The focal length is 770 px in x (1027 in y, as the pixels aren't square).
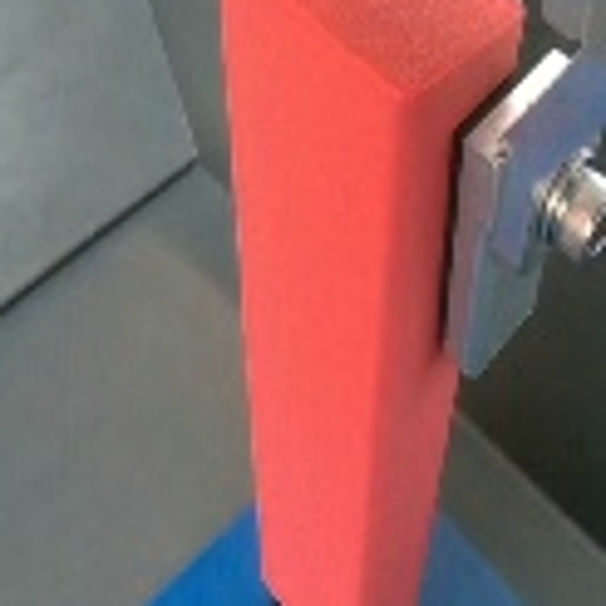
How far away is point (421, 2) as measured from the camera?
0.366 ft

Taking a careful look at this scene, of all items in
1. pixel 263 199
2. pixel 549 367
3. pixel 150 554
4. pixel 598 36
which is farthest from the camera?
pixel 150 554

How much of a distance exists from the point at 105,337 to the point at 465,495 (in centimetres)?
18.1

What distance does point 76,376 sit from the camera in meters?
0.366

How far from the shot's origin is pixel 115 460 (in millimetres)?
338

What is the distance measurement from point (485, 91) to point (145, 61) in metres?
0.348

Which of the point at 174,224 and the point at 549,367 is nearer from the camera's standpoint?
the point at 549,367

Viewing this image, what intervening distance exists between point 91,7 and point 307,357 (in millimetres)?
323

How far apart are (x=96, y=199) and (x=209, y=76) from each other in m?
0.077

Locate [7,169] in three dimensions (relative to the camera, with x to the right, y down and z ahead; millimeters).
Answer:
(-147, -49, 399)

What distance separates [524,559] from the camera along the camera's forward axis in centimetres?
29.2

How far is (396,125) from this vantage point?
4.10 inches

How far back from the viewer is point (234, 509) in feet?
1.045

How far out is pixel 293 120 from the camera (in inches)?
4.77

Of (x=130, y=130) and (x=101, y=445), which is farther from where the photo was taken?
(x=130, y=130)

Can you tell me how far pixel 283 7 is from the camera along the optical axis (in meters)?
0.113

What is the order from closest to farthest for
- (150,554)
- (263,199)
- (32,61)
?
(263,199) → (150,554) → (32,61)

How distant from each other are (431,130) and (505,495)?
224 millimetres

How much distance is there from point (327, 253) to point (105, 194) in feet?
1.016

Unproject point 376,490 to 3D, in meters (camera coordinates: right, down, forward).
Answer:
(0.015, 0.029, 0.155)

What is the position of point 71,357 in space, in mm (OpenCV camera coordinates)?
(-110, 20, 374)

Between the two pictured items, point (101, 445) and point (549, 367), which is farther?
point (101, 445)

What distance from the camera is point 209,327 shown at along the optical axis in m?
0.374
